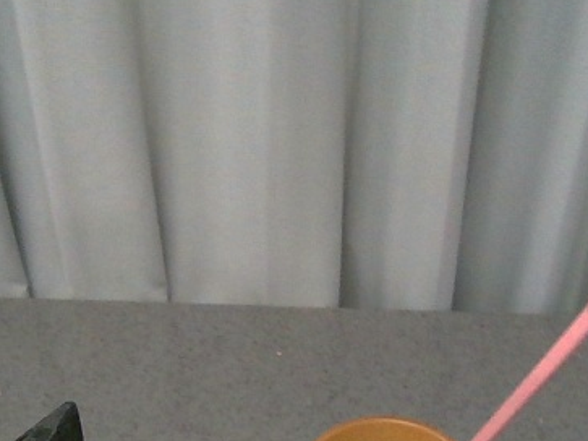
Input: From the camera, how far is the spot at (460, 316)?
Output: Around 62.0 cm.
Input: Camera-wise, the spot at (125, 398) or the spot at (360, 184), which is closer?
Output: The spot at (125, 398).
Input: Using depth, how far is the spot at (376, 88) from the spot at (376, 109)?
Output: Around 1.9 cm.
